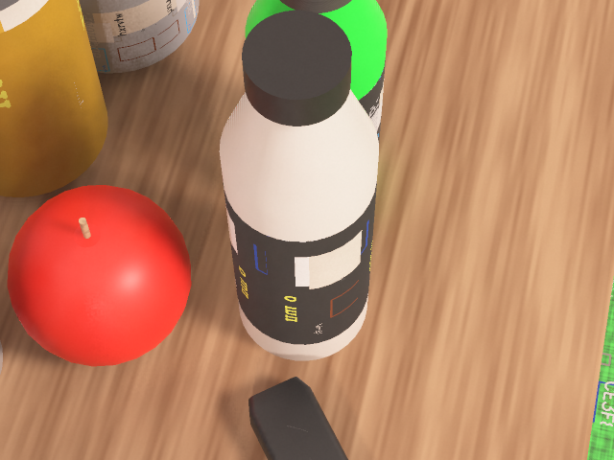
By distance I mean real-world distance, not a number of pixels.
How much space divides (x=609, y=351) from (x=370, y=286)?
2.410ft

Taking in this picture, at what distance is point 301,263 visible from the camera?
41.2cm

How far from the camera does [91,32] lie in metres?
0.512

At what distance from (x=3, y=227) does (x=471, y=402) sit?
0.192 meters

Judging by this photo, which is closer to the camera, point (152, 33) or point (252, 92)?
point (252, 92)

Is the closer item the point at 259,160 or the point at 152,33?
the point at 259,160

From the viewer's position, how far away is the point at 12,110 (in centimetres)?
45.8

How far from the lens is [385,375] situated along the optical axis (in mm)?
478

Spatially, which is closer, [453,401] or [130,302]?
[130,302]

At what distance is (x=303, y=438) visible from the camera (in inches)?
17.77

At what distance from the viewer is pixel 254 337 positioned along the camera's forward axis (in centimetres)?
48.1

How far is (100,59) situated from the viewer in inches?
20.80

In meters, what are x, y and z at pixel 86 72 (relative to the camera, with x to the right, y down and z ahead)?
(-0.081, -0.058, 0.480)

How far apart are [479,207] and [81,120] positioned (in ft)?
0.514

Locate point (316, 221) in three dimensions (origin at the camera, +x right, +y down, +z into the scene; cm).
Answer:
(0.3, -0.2, 38.9)

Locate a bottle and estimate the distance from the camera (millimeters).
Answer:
[299, 188], 378 millimeters

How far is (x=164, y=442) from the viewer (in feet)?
1.530

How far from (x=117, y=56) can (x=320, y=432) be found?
17.8 cm
